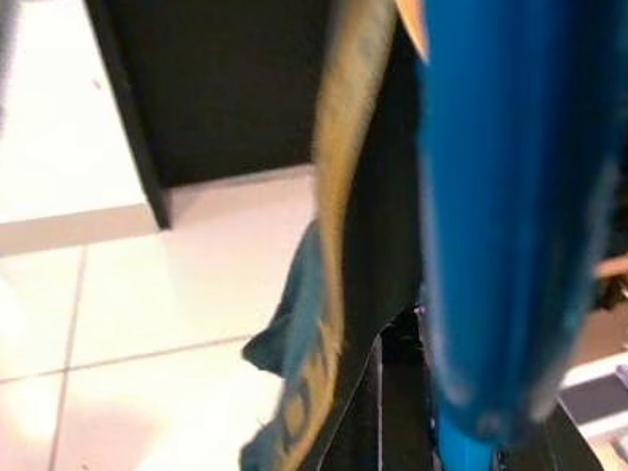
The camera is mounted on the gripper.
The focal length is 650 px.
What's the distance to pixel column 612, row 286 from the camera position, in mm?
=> 934 mm
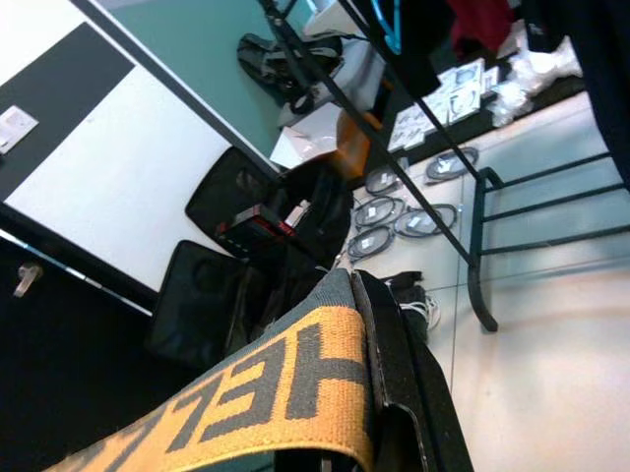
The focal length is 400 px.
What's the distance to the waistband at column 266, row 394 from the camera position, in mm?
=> 70 mm
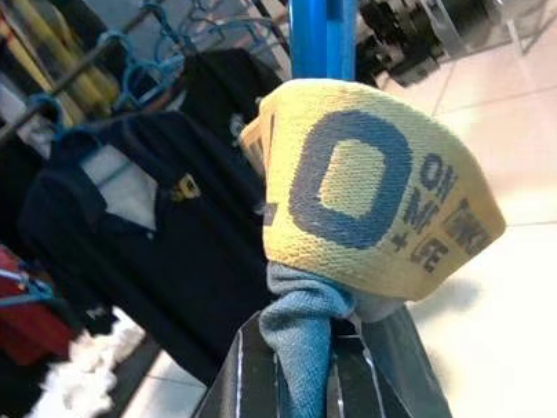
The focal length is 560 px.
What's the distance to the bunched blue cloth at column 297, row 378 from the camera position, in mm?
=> 78 mm
